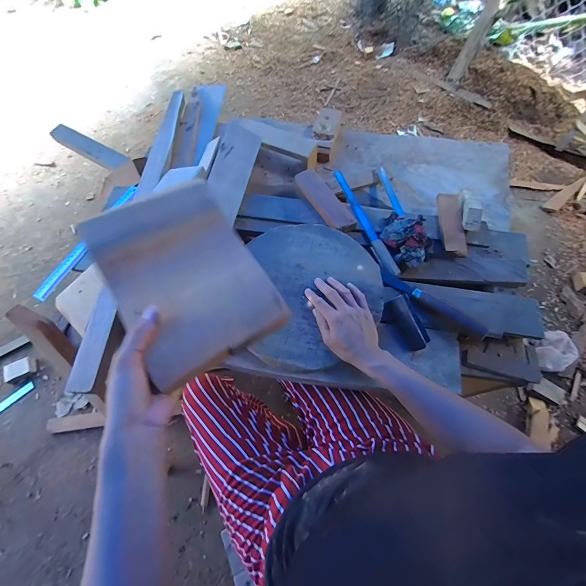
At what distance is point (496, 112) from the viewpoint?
5.991 ft

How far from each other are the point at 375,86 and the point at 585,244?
152.6 cm

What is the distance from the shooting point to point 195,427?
575mm

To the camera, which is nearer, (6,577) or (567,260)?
(6,577)

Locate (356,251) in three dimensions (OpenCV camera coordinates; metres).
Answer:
(0.124, -0.081, 0.586)

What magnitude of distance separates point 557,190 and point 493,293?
1493mm

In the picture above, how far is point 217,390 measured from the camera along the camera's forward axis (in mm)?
621

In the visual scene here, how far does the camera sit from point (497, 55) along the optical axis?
1.972m

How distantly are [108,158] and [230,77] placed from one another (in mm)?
1637

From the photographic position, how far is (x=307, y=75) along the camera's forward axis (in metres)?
2.041

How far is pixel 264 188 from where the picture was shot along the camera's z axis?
768mm

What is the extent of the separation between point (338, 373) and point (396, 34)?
260.5cm

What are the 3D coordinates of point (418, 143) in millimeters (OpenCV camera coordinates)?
(343, -410, 820)

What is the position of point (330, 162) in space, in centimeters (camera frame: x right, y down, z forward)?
(10.1, -34.7, 79.6)

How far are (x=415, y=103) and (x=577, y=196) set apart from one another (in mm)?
1043

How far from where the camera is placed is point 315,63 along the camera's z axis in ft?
6.889

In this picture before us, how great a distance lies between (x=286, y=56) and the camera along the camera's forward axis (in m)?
2.121

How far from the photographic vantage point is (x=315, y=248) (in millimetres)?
588

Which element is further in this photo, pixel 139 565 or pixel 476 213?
pixel 476 213

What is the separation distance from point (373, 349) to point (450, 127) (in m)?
1.951

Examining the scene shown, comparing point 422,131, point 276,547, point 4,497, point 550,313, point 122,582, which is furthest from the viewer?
point 422,131

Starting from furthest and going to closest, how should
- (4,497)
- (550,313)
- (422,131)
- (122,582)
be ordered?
(422,131), (550,313), (4,497), (122,582)

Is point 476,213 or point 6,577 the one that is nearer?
point 476,213
